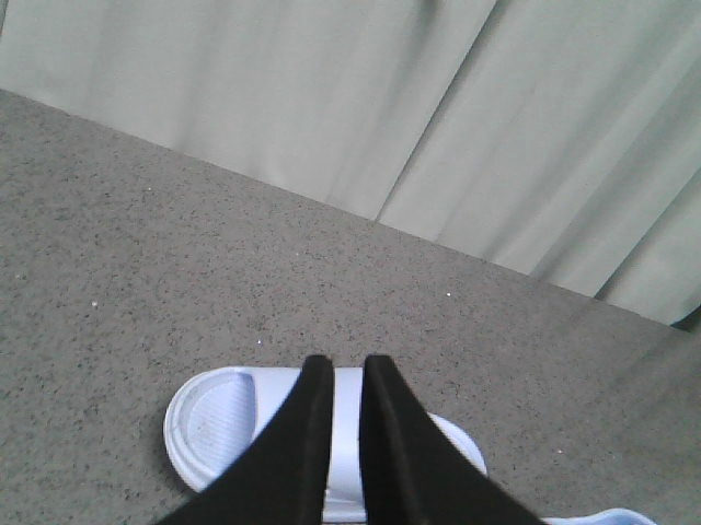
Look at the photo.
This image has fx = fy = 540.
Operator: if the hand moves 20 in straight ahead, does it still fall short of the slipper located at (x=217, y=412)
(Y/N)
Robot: N
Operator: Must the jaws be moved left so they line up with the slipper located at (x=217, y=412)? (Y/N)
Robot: Y
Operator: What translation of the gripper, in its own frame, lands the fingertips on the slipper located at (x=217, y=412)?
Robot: left 3.3 in, down 6.1 in, forward 7.5 in
